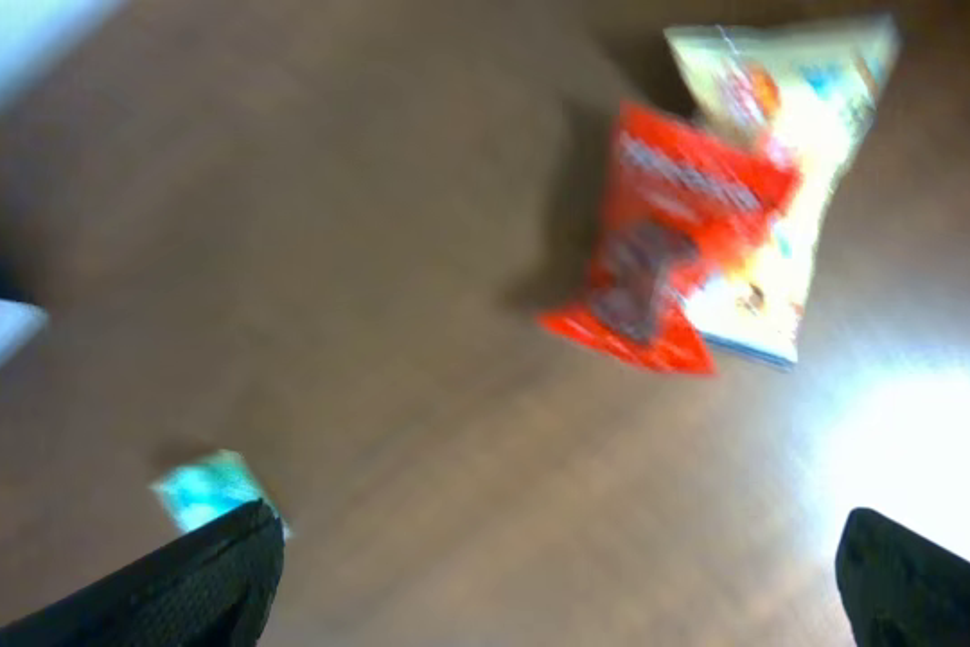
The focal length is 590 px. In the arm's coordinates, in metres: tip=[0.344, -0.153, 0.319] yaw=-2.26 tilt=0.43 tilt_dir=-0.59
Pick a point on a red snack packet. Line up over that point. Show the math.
Red snack packet: at (696, 194)
Where the gripper would land: (580, 373)
Gap right in the picture ≈ 0.068 m
Gap up in the picture ≈ 0.111 m
Picture right, in the arm's axes = (cos(yaw), sin(yaw)) = (cos(-2.26), sin(-2.26)) = (-0.636, -0.772)
Picture up, in the arm's axes = (-sin(yaw), cos(yaw)) = (0.772, -0.636)
Move = gap right × picture right + gap up × picture up = 0.068 × (-0.636, -0.772) + 0.111 × (0.772, -0.636) = (0.042, -0.123) m
Goal = tip + move = (0.344, -0.153) + (0.042, -0.123) = (0.386, -0.276) m
Distance to move = √(0.042² + (-0.123)²) = 0.130 m
Lined up before moving (within 0.02 m)? 0.130 ≥ 0.02, so no
